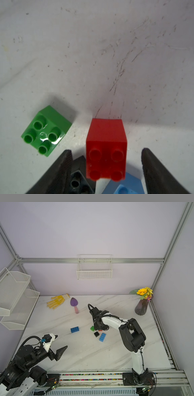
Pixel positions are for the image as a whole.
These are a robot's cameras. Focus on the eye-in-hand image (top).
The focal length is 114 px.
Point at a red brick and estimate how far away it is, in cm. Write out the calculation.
Position in the image: (106, 149)
Edges: (86, 149), (126, 150)
Apparent size = √((126 - 86)² + (150 - 149)²) = 40 px
True size ≈ 3.1 cm
Depth = focal length · true size / apparent size = 114 · 3.1 / 40 = 8.8 cm
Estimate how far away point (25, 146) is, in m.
0.132
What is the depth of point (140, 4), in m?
0.105
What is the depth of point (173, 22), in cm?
10.7
